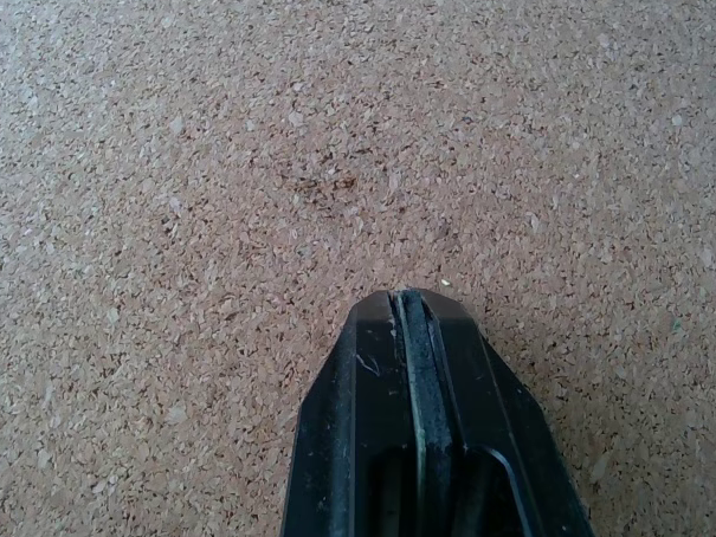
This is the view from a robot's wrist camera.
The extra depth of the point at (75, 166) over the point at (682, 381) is three centimetres.
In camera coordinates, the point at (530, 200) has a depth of eleven centimetres.
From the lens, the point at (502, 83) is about twelve centimetres away.
